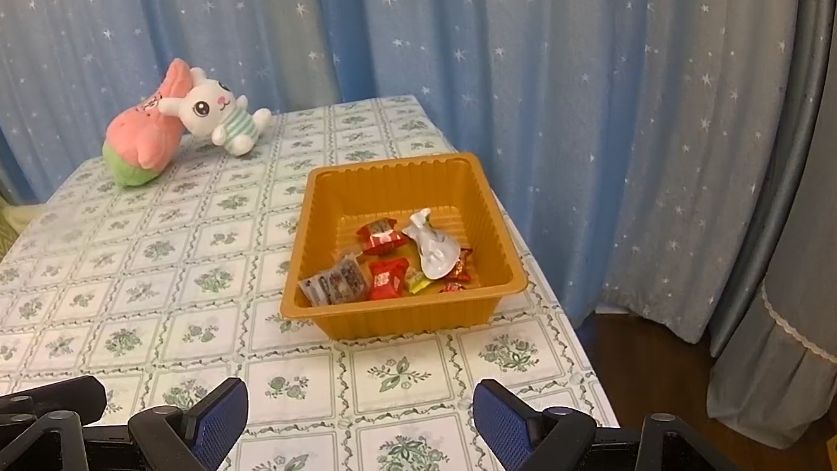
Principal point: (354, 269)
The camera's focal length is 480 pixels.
**Question:** how far is the red candy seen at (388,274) from the camera along each axis (x right, y down, z forward)? give three numbers in cm.
**Answer:** [2.9, 0.0, 47.3]

